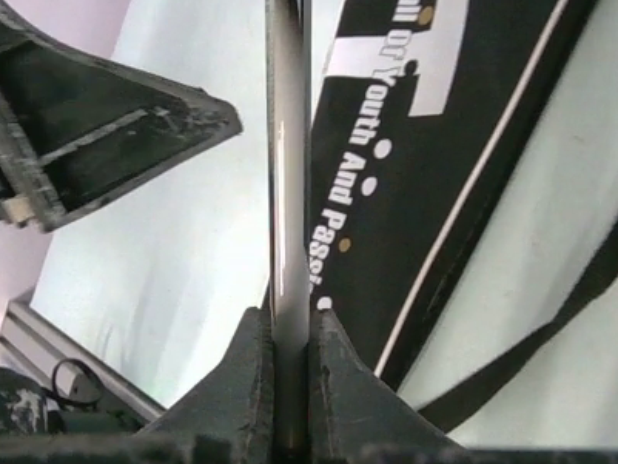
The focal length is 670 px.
Query: Can you measure the spot at pixel (x=214, y=350) to the spot at pixel (x=404, y=211) in cm? Reply in plain English.
Result: About 18.9 cm, straight-line.
Query: Estimate the camera's range to the spot at pixel (x=404, y=211). Answer in cm. Reply in plain English.
Result: Somewhere near 38.0 cm.
Query: How far does the camera sit from the spot at pixel (x=412, y=298) in cm? Reply in plain English.
Result: It's roughly 35.7 cm from the lens.
Query: By what amount is the spot at pixel (x=210, y=47) deeper than the spot at pixel (x=614, y=258) in cm? Reply in plain English.
Result: Roughly 28.1 cm.
Query: What distance separates the spot at pixel (x=455, y=356) from the spot at pixel (x=510, y=215) in cm? Reply in plain English.
Result: That's roughly 7.9 cm.
